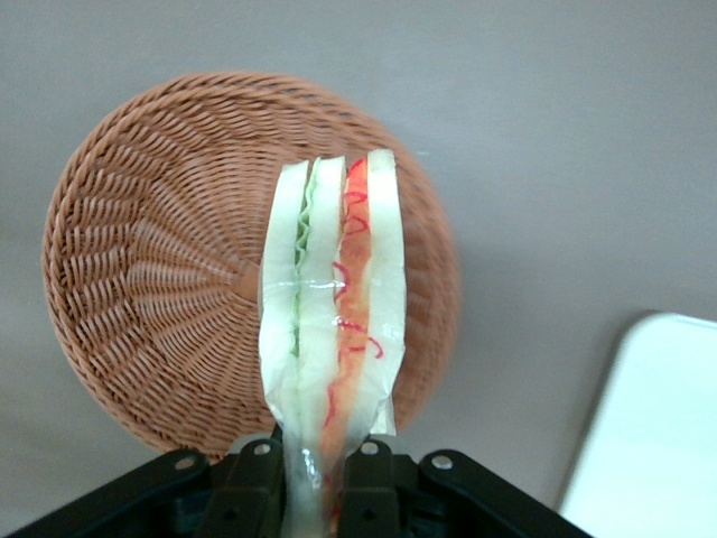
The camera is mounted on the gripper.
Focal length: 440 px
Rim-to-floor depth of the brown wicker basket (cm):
5
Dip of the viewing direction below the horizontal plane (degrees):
78
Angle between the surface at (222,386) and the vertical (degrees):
84
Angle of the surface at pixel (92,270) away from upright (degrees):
30
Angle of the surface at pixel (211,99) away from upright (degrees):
27
